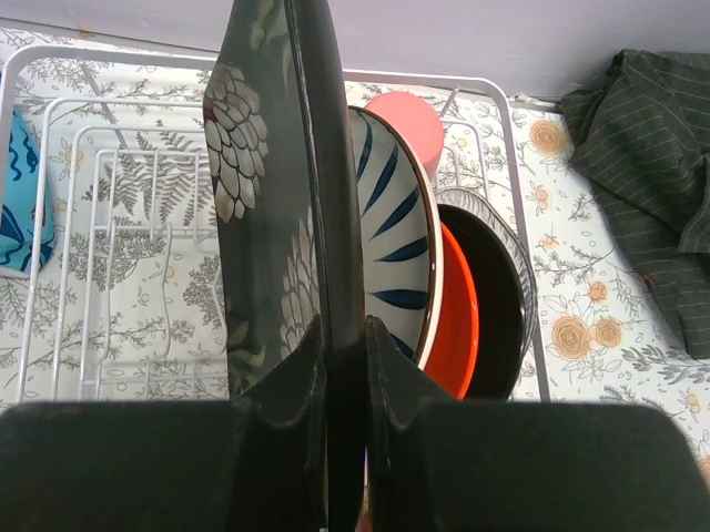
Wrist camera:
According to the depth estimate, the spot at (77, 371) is 31.3 cm from the camera.
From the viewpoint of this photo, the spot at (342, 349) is 10.2 cm away.
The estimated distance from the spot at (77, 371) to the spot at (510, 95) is 47.8 cm.
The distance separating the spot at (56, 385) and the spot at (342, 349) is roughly 23.9 cm.
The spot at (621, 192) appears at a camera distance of 41.2 cm.
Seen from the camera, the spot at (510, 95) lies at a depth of 46.6 cm.
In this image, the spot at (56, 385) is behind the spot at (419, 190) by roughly 5.9 cm.
